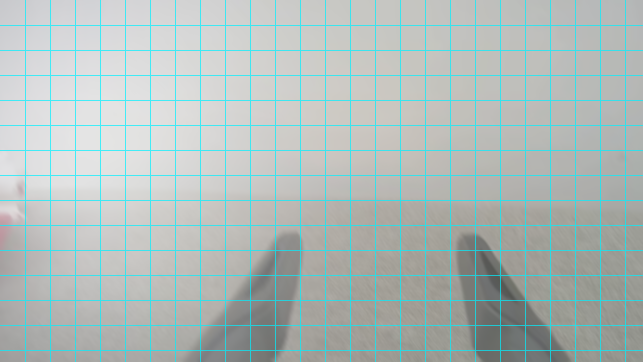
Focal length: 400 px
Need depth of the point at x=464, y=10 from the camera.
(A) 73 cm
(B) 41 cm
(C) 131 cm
B
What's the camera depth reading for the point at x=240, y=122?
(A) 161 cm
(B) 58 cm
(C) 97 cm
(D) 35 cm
B
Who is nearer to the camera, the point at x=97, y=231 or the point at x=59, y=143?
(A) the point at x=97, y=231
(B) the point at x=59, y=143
A
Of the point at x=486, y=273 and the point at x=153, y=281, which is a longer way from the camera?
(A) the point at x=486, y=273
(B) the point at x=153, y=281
B
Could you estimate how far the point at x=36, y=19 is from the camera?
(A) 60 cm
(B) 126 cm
A
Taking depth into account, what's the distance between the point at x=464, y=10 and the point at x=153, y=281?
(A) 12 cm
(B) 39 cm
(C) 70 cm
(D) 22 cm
B
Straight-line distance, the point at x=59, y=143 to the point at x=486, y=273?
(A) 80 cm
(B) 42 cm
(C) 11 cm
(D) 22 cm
A
